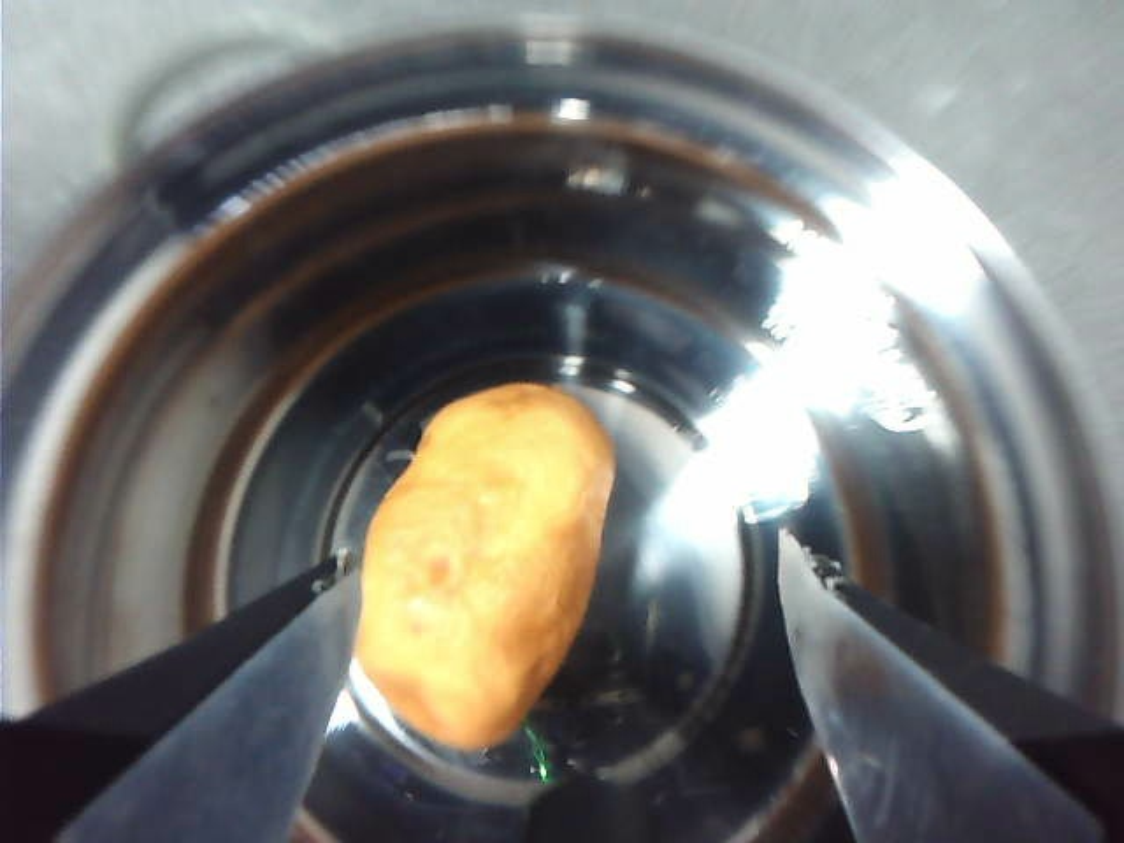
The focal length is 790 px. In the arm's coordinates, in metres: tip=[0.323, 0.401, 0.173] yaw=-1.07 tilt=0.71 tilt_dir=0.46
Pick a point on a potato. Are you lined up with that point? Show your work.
Potato: at (482, 552)
Going straight down, the gripper lands at: (565, 608)
Offset right in the image ≈ -0.020 m
Offset up in the image ≈ 0.012 m
Image right, in the arm's axes = (cos(yaw), sin(yaw)) = (cos(-1.07), sin(-1.07)) = (0.480, -0.877)
Image up, in the arm's axes = (-sin(yaw), cos(yaw)) = (0.877, 0.480)
Move = offset right · image right + offset up · image up = -0.020 · (0.480, -0.877) + 0.012 · (0.877, 0.480) = (0.001, 0.023) m
Goal = tip + move = (0.323, 0.401) + (0.001, 0.023) = (0.324, 0.424) m
Distance to move = √(0.001² + 0.023²) = 0.023 m
Lined up (within 0.02 m)? 0.023 ≥ 0.02, so no
